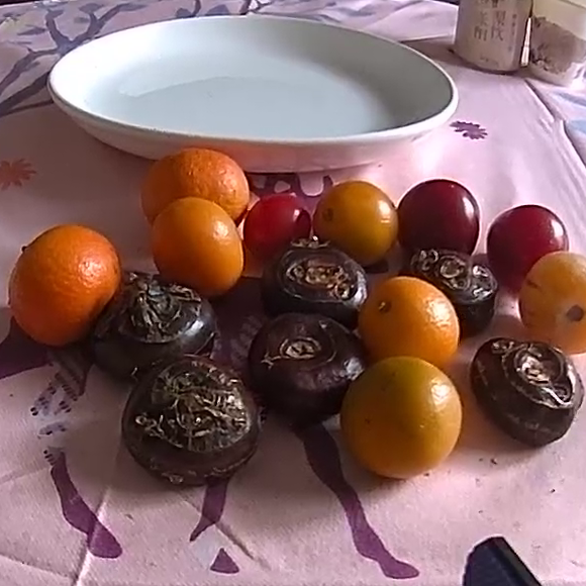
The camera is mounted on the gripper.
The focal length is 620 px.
Which appears later when sweeping across the photo from left to right, the large orange seen at (66, 274) or the dark fruit seen at (307, 361)? Format: JSON

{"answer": "the dark fruit"}

If someone accidentally deleted half the image and the big orange seen at (195, 237) survived, which half went, left or right? Format: JSON

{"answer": "right"}

Is it wrong to say that the dark fruit seen at (307, 361) sits right of the big orange seen at (195, 237) from the camera's point of view? Format: JSON

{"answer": "no"}

Scanning this image left to right, as in English, would you reach the large orange seen at (66, 274) after or before the centre? Format: JSON

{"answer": "before"}

